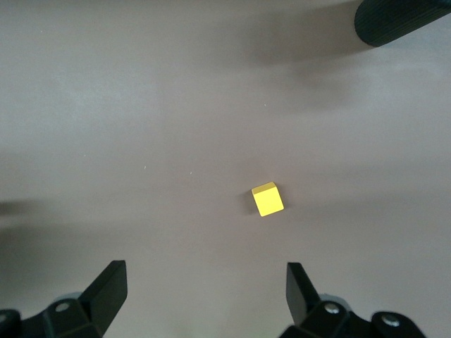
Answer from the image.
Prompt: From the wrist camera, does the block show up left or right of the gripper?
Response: Right.

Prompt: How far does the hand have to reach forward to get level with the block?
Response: 38.0 cm.

